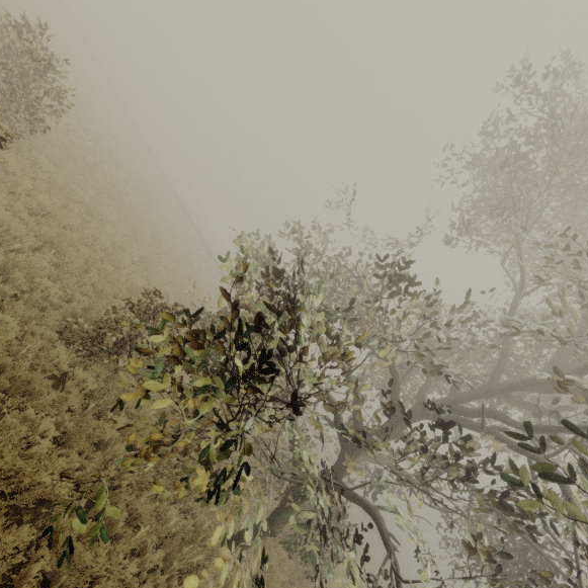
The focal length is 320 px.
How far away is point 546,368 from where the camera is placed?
27.4ft

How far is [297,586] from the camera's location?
11.1 metres

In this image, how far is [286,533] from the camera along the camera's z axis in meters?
12.8

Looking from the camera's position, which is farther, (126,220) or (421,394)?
(126,220)

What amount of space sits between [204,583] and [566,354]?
1025cm

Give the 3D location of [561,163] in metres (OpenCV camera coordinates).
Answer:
(7.57, -3.69, 9.32)

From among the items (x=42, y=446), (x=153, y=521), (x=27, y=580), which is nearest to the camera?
(x=27, y=580)

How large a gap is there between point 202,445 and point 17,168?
10176mm

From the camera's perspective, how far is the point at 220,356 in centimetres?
533

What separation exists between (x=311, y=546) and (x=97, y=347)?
701 cm

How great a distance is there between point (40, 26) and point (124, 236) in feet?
25.3

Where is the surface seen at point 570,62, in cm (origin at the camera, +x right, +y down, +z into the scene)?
(911, -763, 1095)

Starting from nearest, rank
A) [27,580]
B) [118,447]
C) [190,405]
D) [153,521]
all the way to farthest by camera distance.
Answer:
[190,405], [27,580], [153,521], [118,447]

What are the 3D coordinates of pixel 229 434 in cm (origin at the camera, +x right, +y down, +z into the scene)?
(-69, 150, 339)

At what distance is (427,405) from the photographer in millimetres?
4972

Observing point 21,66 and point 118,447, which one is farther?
point 21,66

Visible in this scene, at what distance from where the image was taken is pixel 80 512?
3.48 meters

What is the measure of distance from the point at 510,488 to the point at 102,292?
10727 millimetres

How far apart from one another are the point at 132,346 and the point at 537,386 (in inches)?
386

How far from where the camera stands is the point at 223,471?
118 inches

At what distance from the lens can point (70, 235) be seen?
33.4 ft

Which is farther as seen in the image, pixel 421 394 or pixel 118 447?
pixel 421 394
